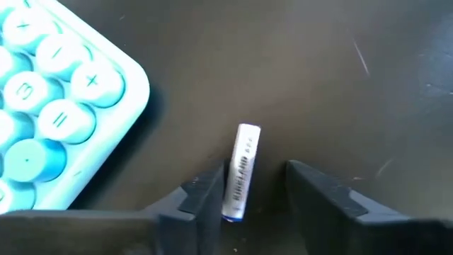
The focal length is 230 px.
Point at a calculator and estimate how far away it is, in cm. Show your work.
Pixel: (57, 106)
Edge pixels: (75, 15), (75, 198)
Span in the image = 198 - 15 = 183 px
Physical span ≈ 7.7 cm
Depth = focal length × physical span / span in the image = 230 × 7.7 / 183 = 9.7 cm
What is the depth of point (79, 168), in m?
0.091
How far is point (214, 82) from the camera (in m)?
0.103
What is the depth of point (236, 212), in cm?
9.4
